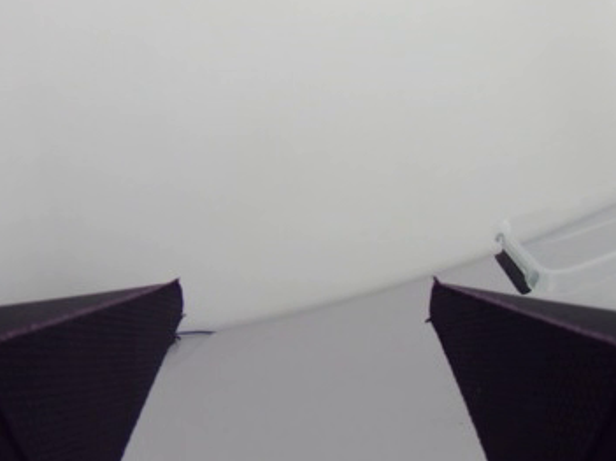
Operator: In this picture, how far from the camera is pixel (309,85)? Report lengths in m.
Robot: 0.730 meters
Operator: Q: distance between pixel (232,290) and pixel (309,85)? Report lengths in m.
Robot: 0.448 meters
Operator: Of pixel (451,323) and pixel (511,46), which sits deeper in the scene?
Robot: pixel (511,46)
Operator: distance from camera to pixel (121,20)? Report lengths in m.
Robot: 0.707 meters
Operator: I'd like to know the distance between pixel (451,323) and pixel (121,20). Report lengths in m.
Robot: 0.889 meters
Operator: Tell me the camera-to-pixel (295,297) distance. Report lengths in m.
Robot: 0.822 meters
